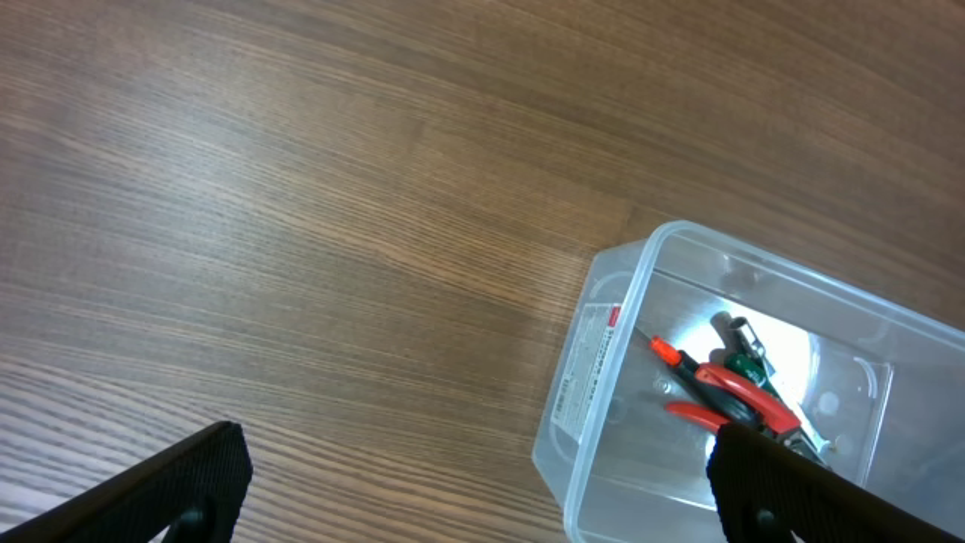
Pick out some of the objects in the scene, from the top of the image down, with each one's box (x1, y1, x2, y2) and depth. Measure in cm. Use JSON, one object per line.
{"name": "clear plastic bin", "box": [534, 222, 965, 541], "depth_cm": 41.1}
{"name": "black orange screwdriver", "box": [648, 336, 761, 428], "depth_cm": 35.8}
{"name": "green screwdriver", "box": [724, 353, 781, 400], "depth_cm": 36.6}
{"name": "red handled pliers", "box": [665, 364, 828, 468], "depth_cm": 36.6}

